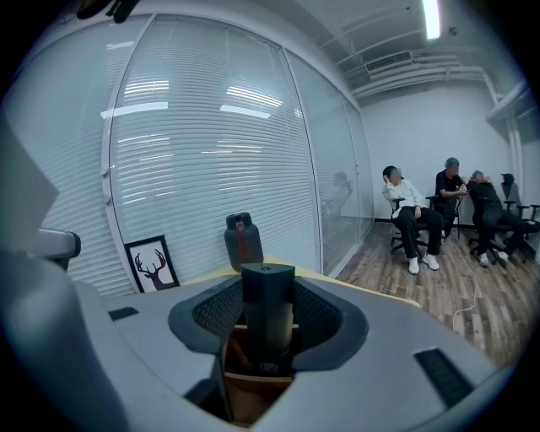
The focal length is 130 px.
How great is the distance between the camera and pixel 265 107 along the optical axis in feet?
2.06

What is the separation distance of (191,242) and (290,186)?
0.61 meters

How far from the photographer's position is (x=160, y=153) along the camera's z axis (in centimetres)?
37.3

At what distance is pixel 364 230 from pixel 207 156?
224.3cm

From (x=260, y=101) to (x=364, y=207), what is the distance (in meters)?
1.94

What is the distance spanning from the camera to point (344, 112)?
1343mm

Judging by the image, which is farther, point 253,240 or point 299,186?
point 299,186

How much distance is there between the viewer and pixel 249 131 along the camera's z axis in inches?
23.07

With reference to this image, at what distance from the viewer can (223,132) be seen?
0.51 m

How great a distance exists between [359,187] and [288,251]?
4.805ft

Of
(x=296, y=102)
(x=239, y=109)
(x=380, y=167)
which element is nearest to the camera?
(x=239, y=109)

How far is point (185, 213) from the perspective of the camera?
0.45 m

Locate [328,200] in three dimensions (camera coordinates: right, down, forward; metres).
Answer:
(0.493, -0.121, 1.014)

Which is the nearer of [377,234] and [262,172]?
[262,172]

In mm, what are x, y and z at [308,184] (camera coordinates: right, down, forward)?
(268, -214, 859)

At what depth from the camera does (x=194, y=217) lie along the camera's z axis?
47.0cm

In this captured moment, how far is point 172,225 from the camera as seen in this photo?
0.42 metres

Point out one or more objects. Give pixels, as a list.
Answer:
- brown wooden organiser box [251,391]
